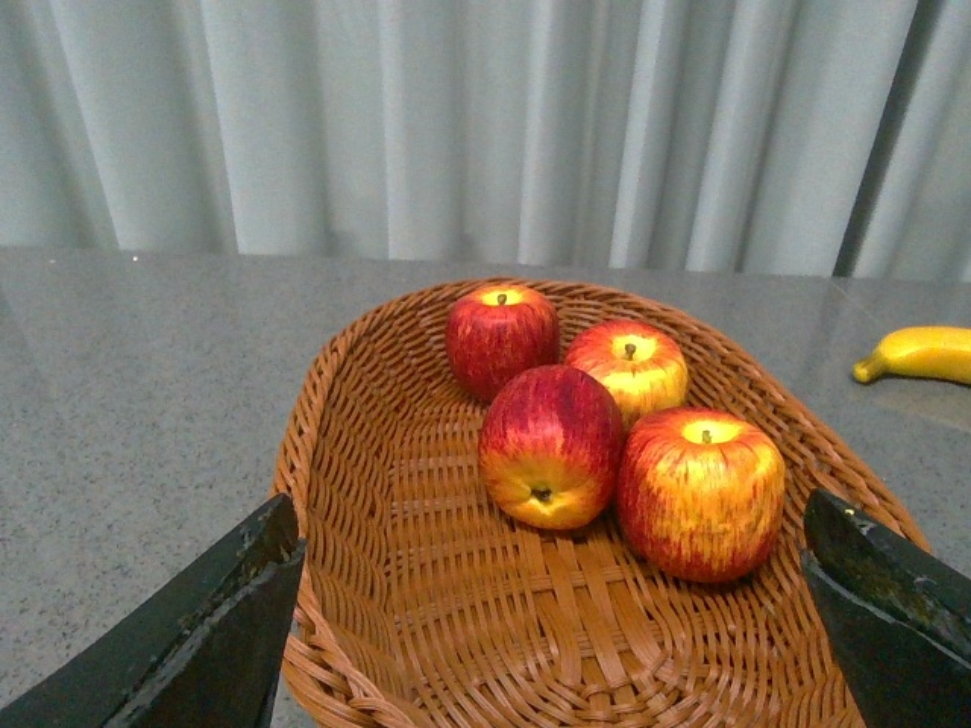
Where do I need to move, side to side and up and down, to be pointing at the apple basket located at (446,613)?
Left by 1.0 inches / down by 5.4 inches.

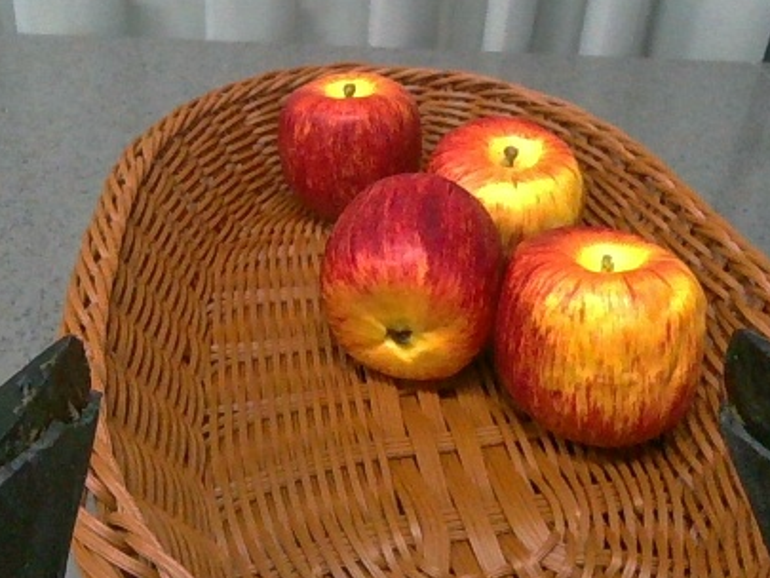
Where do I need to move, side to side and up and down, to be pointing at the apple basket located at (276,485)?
Left by 1.0 inches / down by 5.4 inches.

